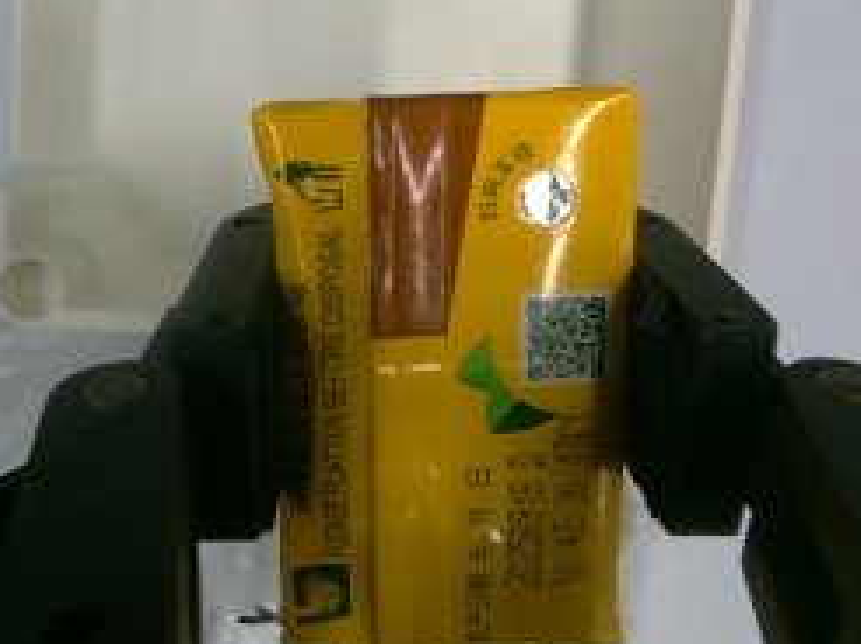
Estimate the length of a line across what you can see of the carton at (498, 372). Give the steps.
Physical size: about 3.9 cm
Edge pixels: (286, 382), (628, 366)
Size in pixels = sqrt((628 - 286)^2 + (382 - 366)^2) = 342 px
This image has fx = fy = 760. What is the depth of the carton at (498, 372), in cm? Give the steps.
Distance = focal length * physical size / size in pixels = 760 * 3.9 / 342 = 8.7 cm
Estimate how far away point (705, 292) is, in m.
0.079
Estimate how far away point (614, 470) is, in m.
0.087
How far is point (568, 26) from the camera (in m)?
0.274
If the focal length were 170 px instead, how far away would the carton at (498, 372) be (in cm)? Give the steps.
Distance = focal length * physical size / size in pixels = 170 * 3.9 / 342 = 1.9 cm
